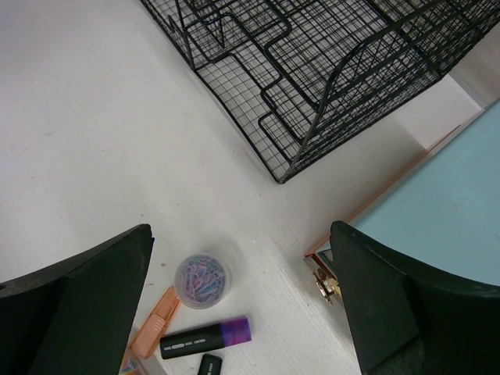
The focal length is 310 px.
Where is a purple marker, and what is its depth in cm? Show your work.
Pixel: (230, 332)
Endpoints: (161, 350), (249, 328)
Size in the image = sqrt((249 - 161)^2 + (350 - 328)^2) = 91 px
Actual size: about 10.4 cm
Depth = focal length * actual size / size in the image = 310 * 10.4 / 91 = 35.4 cm
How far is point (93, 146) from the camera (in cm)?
42.7
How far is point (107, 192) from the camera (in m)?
0.41
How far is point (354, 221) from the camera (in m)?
0.26
